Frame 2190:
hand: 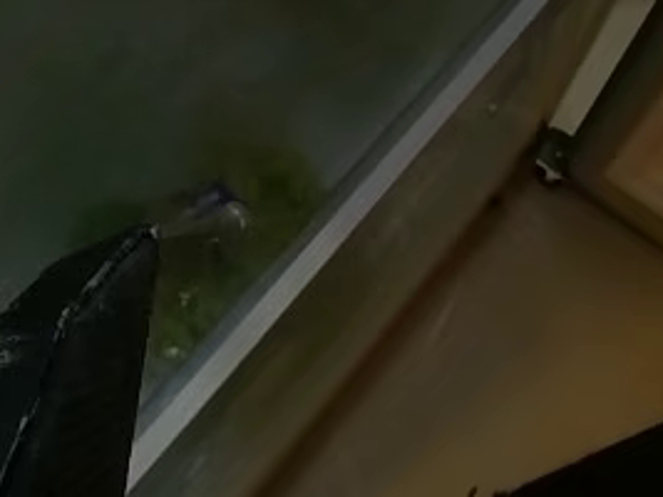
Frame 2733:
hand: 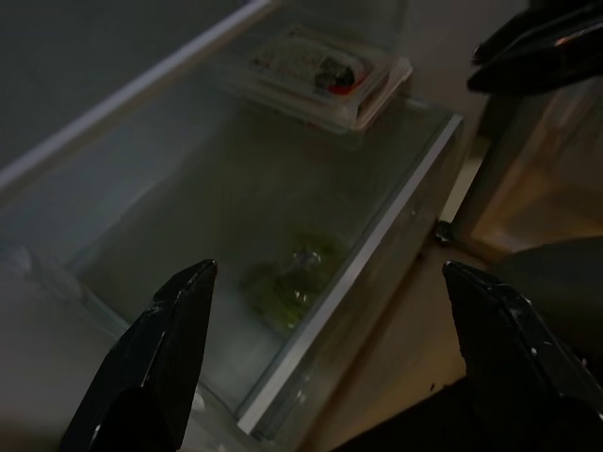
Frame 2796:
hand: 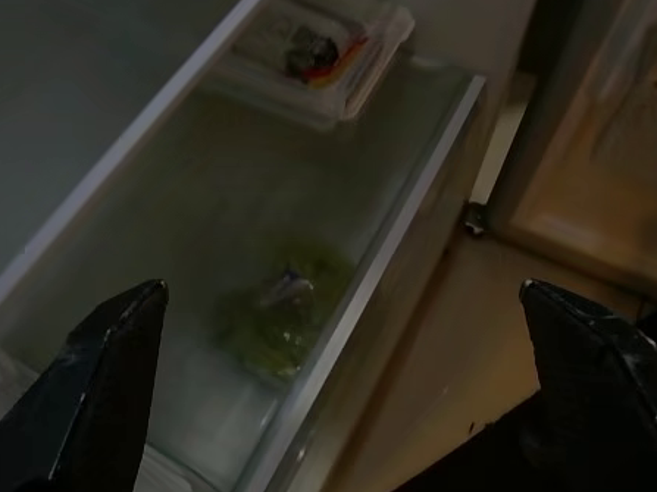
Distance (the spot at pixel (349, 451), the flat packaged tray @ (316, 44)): 52.1 cm
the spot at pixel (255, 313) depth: 56.7 cm
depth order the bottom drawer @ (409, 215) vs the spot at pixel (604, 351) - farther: the bottom drawer @ (409, 215)
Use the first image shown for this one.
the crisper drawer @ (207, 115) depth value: 58.8 cm
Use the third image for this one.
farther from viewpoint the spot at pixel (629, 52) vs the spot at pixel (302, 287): the spot at pixel (302, 287)
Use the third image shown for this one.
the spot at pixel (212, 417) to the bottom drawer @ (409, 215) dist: 25.0 cm
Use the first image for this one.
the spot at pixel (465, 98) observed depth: 56.0 cm
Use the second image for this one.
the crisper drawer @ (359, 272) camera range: 40.2 cm
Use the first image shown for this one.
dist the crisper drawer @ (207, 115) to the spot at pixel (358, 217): 13.5 cm
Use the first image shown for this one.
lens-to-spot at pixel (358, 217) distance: 50.4 cm
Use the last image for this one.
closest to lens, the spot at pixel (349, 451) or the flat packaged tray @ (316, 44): the flat packaged tray @ (316, 44)
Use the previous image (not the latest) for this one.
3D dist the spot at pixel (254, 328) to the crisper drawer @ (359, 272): 13.5 cm
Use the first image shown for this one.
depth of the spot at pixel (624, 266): 90.7 cm
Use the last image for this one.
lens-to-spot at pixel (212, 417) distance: 51.3 cm
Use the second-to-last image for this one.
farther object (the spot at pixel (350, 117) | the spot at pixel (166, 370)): the spot at pixel (350, 117)
